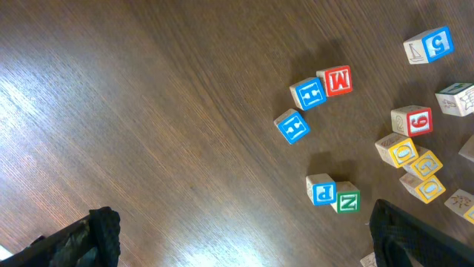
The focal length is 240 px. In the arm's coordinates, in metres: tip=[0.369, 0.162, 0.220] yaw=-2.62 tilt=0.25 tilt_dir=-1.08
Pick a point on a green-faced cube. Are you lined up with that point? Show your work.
Green-faced cube: at (346, 205)
Spot straight below the gripper: (235, 123)
Error right in the picture ≈ 0.146 m
Error up in the picture ≈ -0.101 m
Picture right, in the arm's axes = (cos(yaw), sin(yaw)) = (cos(-2.62), sin(-2.62)) = (-0.867, -0.498)
Picture up, in the arm's axes = (-sin(yaw), cos(yaw)) = (0.498, -0.867)
Move = error right × picture right + error up × picture up = 0.146 × (-0.867, -0.498) + (-0.101) × (0.498, -0.867) = (-0.177, 0.015) m
Goal = tip + move = (0.369, 0.162) + (-0.177, 0.015) = (0.192, 0.177) m
Distance to move = √((-0.177)² + 0.015²) = 0.178 m
Lined up (within 0.02 m)? 0.178 ≥ 0.02, so no
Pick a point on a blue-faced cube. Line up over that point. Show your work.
Blue-faced cube: at (292, 125)
Spot straight below the gripper: (235, 123)
Error right in the picture ≈ 0.068 m
Error up in the picture ≈ 0.004 m
Picture right, in the arm's axes = (cos(yaw), sin(yaw)) = (cos(-2.62), sin(-2.62)) = (-0.867, -0.498)
Picture up, in the arm's axes = (-sin(yaw), cos(yaw)) = (0.498, -0.867)
Move = error right × picture right + error up × picture up = 0.068 × (-0.867, -0.498) + 0.004 × (0.498, -0.867) = (-0.057, -0.037) m
Goal = tip + move = (0.369, 0.162) + (-0.057, -0.037) = (0.312, 0.125) m
Distance to move = √((-0.057)² + (-0.037)²) = 0.068 m
Lined up already (within 0.02 m)? 0.068 ≥ 0.02, so no
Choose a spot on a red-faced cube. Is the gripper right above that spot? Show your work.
Red-faced cube: at (335, 76)
Spot straight below the gripper: (235, 123)
Error right in the picture ≈ 0.115 m
Error up in the picture ≈ 0.061 m
Picture right, in the arm's axes = (cos(yaw), sin(yaw)) = (cos(-2.62), sin(-2.62)) = (-0.867, -0.498)
Picture up, in the arm's axes = (-sin(yaw), cos(yaw)) = (0.498, -0.867)
Move = error right × picture right + error up × picture up = 0.115 × (-0.867, -0.498) + 0.061 × (0.498, -0.867) = (-0.069, -0.110) m
Goal = tip + move = (0.369, 0.162) + (-0.069, -0.110) = (0.300, 0.052) m
Distance to move = √((-0.069)² + (-0.110)²) = 0.130 m
Lined up (within 0.02 m)? 0.130 ≥ 0.02, so no
